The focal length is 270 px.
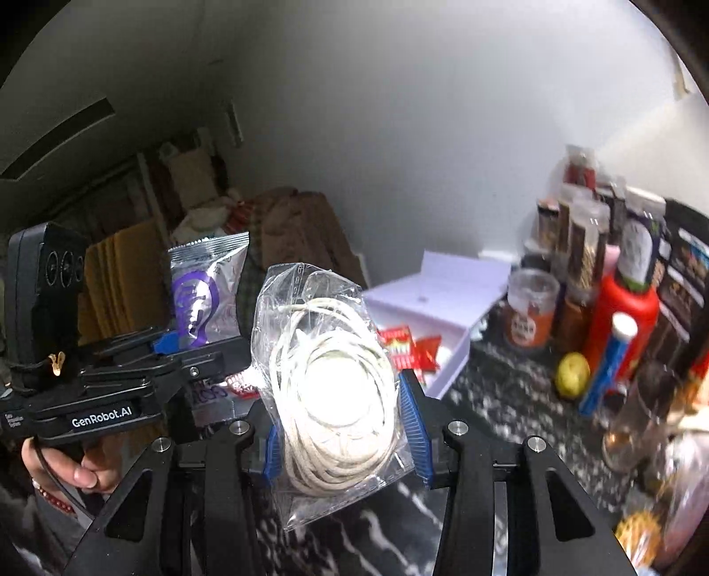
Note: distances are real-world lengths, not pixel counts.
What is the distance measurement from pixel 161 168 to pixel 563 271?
3.600 meters

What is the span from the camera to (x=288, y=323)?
120mm

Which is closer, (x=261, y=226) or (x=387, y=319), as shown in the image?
(x=387, y=319)

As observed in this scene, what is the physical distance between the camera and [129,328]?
2.574ft

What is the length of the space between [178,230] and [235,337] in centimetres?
219.8

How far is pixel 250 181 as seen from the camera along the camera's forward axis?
191.1 centimetres

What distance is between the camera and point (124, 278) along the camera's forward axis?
722 mm

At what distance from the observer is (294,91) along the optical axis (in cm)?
90.6

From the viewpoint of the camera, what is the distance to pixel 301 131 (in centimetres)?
103.0

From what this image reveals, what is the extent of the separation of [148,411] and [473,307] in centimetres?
45.1

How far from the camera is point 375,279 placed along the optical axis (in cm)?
109.3

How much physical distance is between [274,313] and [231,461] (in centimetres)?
7.0

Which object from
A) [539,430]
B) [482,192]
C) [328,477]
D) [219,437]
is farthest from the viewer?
[482,192]

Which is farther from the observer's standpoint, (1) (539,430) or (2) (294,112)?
(2) (294,112)

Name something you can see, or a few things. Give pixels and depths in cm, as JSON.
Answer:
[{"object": "box", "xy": [443, 305], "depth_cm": 44.1}]

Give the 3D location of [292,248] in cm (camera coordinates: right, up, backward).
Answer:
(-20.0, 18.9, -92.5)

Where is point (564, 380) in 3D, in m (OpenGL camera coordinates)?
(0.277, -0.101, -0.262)

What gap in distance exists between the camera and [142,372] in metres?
0.100
